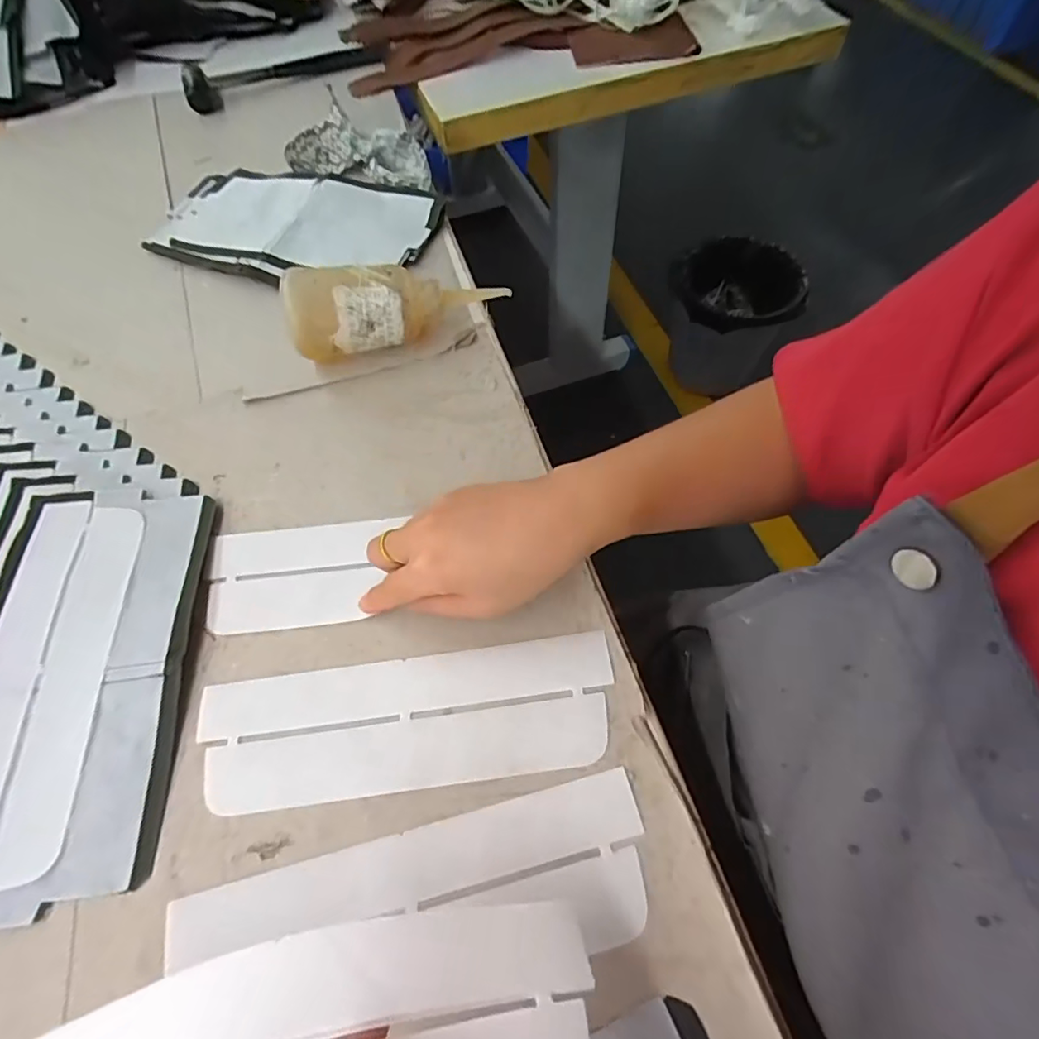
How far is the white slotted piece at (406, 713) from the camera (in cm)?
29.9
